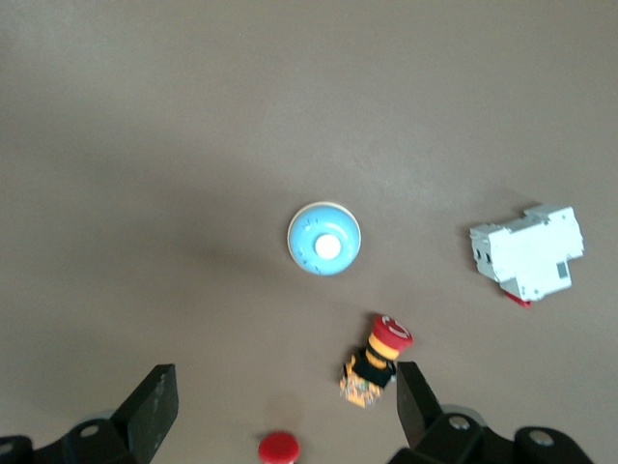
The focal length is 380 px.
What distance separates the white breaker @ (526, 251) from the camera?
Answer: 12.2 in.
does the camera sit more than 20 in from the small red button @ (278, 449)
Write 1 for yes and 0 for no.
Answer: 0
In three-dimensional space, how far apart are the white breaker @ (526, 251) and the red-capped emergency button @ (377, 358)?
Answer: 6.1 in.
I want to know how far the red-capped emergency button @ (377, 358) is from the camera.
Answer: 12.9 in.
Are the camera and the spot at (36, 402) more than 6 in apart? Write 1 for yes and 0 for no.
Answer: 1
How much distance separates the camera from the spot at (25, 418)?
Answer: 13.8 in.
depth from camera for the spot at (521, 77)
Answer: 12.6 in.
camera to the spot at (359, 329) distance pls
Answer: 13.8 in.
